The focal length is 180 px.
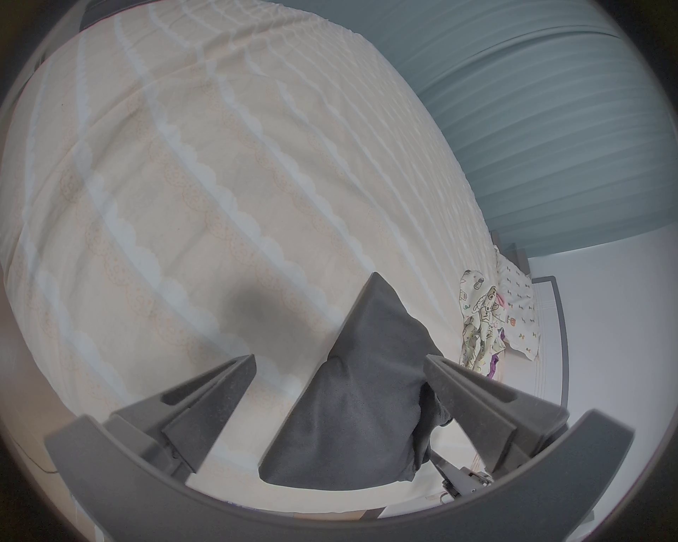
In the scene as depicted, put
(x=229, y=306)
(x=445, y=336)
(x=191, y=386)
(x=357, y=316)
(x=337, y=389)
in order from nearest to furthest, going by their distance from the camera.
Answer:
(x=191, y=386) < (x=229, y=306) < (x=337, y=389) < (x=357, y=316) < (x=445, y=336)

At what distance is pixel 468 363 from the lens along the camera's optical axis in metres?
0.35

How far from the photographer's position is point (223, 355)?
11.1cm

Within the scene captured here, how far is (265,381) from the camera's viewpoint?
0.12 meters

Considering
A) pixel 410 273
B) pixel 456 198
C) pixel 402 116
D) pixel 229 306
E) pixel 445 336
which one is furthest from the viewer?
pixel 456 198

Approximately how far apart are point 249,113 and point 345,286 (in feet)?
0.70

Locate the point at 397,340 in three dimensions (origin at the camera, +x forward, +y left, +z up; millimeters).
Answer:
(205, -70, -82)

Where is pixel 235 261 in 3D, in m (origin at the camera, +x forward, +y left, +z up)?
(0.128, 0.078, 0.008)

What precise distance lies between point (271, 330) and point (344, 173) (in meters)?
0.20

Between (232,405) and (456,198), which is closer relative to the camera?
(232,405)

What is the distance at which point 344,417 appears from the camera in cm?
14.3

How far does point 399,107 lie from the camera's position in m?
0.44

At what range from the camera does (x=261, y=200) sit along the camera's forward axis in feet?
0.48

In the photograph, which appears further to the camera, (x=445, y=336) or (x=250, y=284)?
(x=445, y=336)

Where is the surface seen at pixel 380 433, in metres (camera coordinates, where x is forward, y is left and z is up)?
(0.163, -0.048, -0.185)

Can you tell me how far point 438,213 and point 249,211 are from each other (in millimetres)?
425

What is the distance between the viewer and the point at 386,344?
19.2 centimetres

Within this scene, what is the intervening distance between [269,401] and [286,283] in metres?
0.10

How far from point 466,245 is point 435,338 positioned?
40.6 centimetres

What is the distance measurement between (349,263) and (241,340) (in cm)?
12.8

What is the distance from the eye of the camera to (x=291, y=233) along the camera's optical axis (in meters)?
0.16

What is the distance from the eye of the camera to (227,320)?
0.12 m

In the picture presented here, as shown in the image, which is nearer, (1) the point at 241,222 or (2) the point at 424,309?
(1) the point at 241,222
